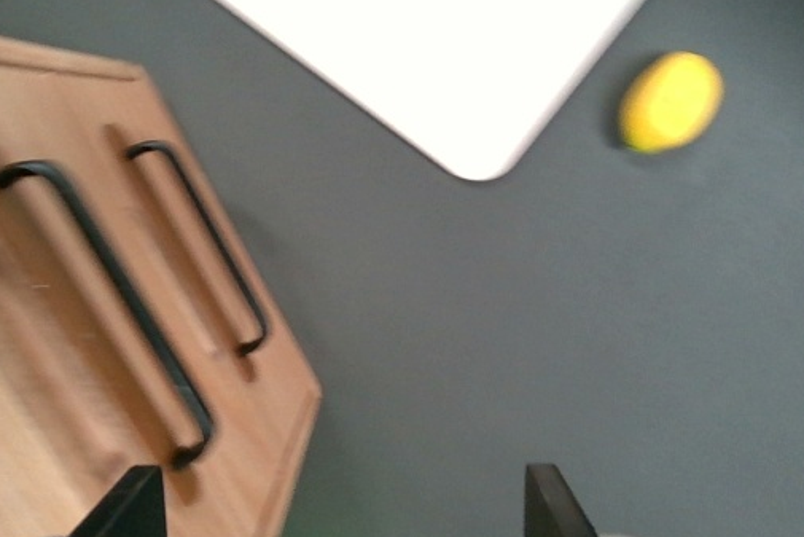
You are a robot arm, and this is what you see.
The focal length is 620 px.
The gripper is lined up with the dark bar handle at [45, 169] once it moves 5.6 inches to the left and 3.2 inches up.
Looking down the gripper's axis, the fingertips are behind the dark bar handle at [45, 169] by 5.2 inches.
